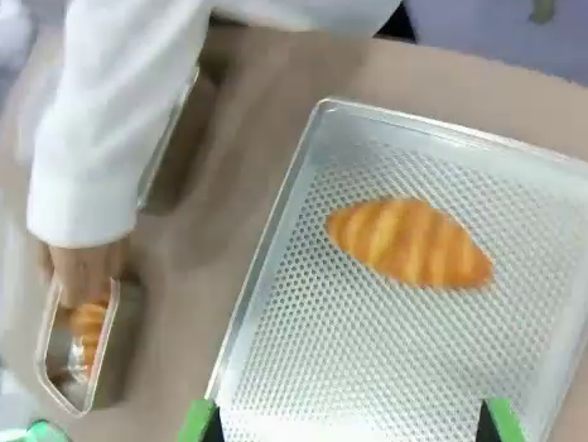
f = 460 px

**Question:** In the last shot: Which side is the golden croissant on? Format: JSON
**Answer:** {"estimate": "right"}

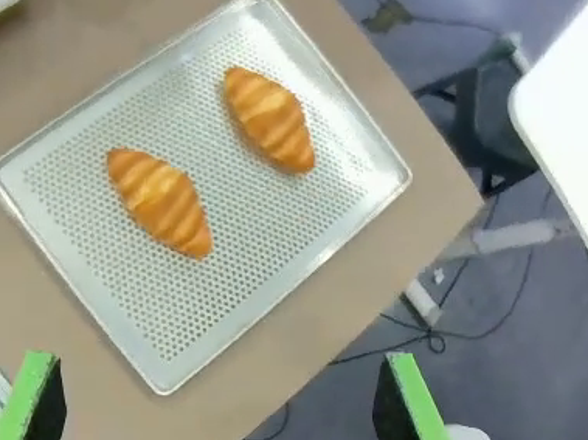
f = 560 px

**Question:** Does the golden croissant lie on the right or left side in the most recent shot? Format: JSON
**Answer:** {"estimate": "left"}

